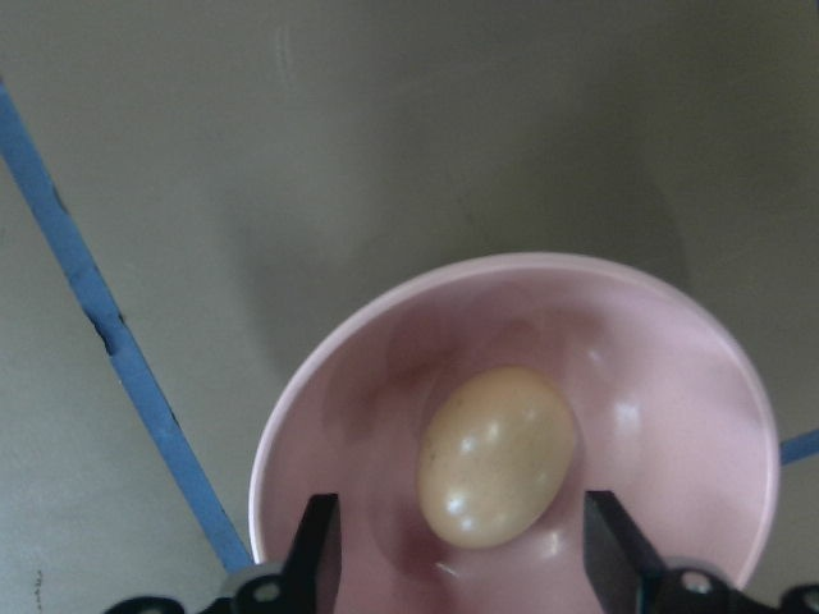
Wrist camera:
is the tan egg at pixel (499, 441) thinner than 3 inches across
Yes
